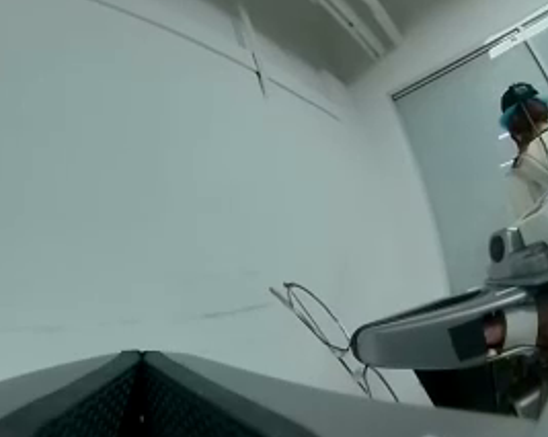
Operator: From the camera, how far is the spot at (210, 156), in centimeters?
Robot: Roughly 100.5 centimeters.
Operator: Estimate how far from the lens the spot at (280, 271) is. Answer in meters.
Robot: Roughly 1.135 meters.
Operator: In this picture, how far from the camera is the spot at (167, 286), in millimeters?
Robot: Roughly 741 millimeters.
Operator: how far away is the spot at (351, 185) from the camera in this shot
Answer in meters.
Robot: Roughly 1.927 meters.
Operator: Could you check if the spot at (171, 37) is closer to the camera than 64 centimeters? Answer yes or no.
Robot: No.
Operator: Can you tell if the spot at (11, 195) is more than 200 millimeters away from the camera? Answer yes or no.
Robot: Yes.
